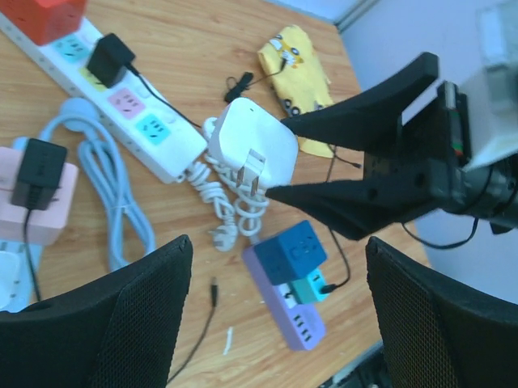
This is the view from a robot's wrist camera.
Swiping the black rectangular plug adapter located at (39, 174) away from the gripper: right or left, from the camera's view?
left
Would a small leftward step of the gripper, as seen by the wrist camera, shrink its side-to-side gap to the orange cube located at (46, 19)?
yes
